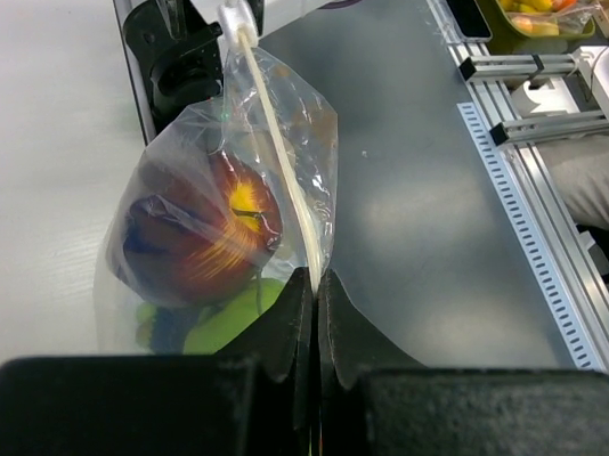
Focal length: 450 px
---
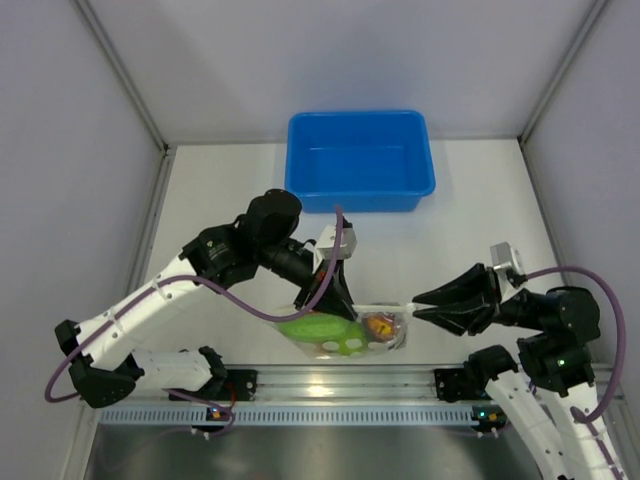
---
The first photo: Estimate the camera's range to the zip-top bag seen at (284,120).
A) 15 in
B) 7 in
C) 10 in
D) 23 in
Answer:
B) 7 in
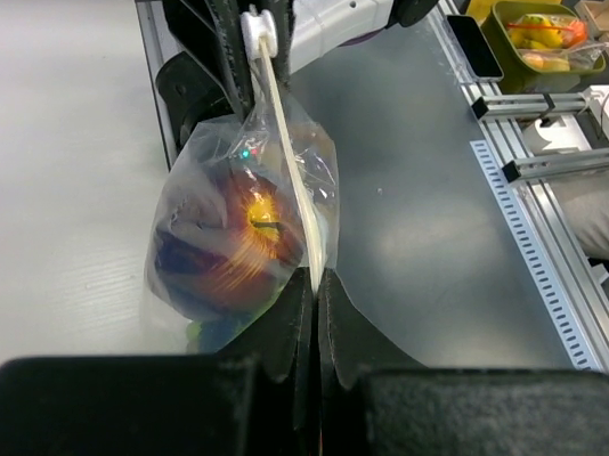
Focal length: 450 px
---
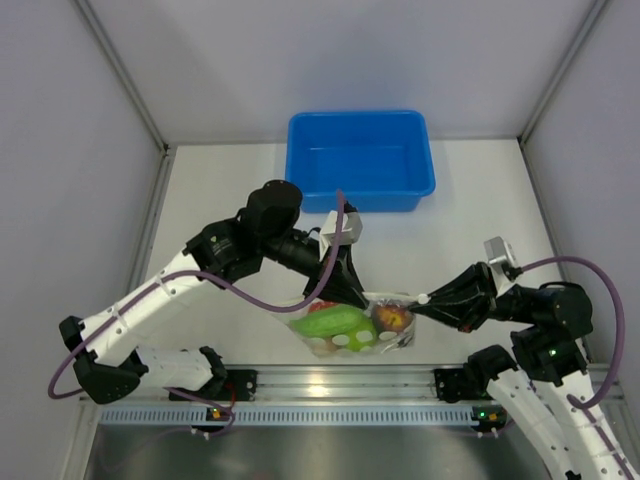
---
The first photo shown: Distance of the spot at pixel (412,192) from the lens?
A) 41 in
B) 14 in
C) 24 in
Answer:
C) 24 in
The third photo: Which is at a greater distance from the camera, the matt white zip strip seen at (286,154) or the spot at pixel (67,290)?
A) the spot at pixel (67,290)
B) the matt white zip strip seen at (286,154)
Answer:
A) the spot at pixel (67,290)
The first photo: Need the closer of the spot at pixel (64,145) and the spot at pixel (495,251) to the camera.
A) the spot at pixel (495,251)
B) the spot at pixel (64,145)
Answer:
B) the spot at pixel (64,145)
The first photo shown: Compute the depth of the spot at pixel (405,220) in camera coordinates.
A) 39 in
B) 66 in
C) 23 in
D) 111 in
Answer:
C) 23 in
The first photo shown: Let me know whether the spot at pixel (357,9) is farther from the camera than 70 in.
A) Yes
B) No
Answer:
B) No
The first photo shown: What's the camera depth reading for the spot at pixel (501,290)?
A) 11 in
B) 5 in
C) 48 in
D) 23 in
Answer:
D) 23 in
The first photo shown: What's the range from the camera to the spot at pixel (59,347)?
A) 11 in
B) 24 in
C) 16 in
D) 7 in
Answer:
C) 16 in
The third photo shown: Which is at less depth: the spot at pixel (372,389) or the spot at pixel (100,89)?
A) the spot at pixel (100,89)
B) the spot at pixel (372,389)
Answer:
B) the spot at pixel (372,389)
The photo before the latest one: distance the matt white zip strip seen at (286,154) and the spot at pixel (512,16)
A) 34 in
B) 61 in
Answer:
B) 61 in
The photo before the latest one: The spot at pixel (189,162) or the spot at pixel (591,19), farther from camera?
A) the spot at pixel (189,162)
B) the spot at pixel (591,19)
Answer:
B) the spot at pixel (591,19)
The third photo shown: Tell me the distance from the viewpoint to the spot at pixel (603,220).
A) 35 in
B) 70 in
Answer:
A) 35 in
